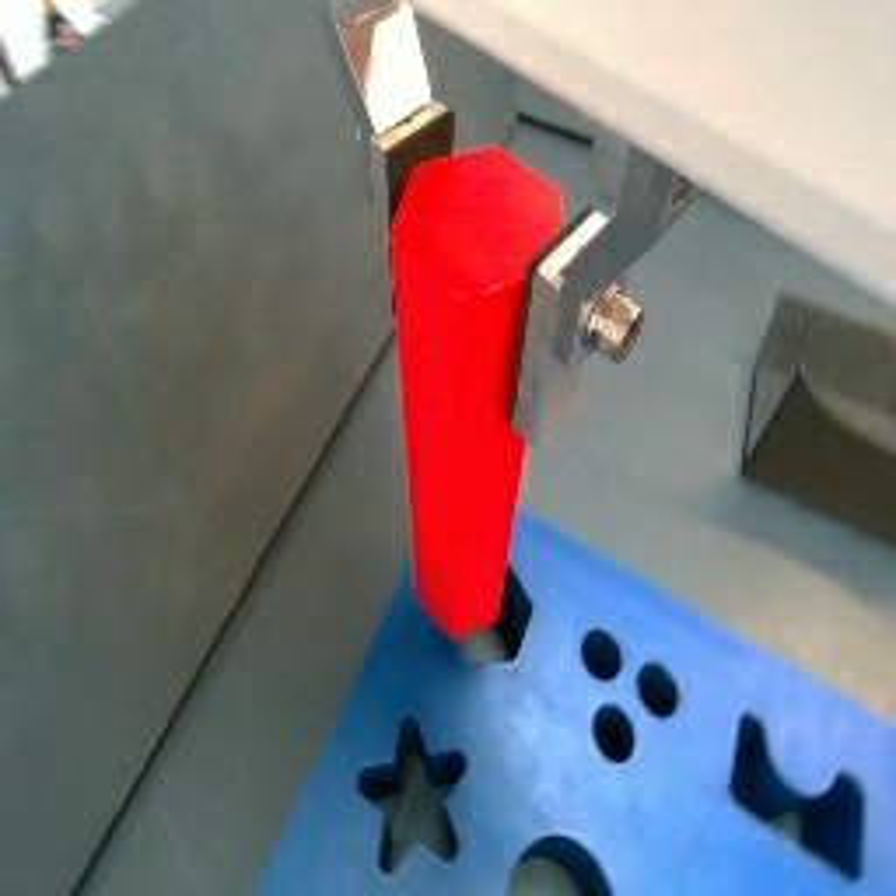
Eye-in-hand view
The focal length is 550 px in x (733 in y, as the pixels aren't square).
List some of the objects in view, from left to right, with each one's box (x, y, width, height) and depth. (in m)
blue shape sorter board: [259, 514, 637, 382]; 0.235 m
dark grey block: [742, 298, 154, 244]; 0.310 m

